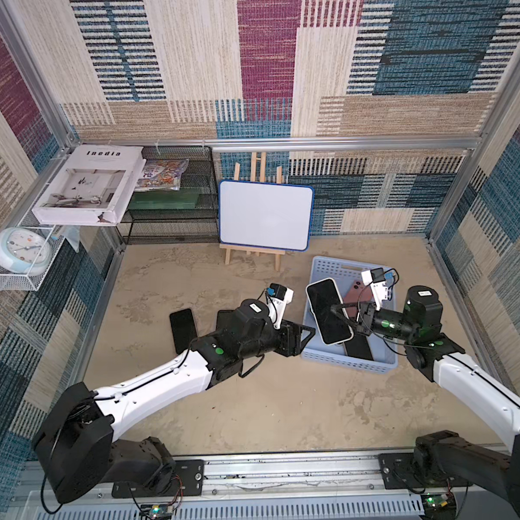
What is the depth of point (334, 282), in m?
0.773
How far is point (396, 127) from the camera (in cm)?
94.6
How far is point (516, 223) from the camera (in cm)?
86.0
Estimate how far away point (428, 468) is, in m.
0.667
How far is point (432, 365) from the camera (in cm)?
60.1
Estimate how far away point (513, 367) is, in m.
0.892
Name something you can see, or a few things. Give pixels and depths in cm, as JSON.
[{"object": "green flat board", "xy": [188, 199], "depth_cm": 102.9}, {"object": "white cardboard box", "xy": [95, 184], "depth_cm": 76.6}, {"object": "small whiteboard blue frame", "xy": [276, 207], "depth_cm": 139.2}, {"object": "wooden tabletop easel", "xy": [261, 157], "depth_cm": 98.7}, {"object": "black wire mesh shelf", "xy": [188, 215], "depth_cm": 117.0}, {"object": "colourful snack packet", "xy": [165, 175], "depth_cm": 85.8}]
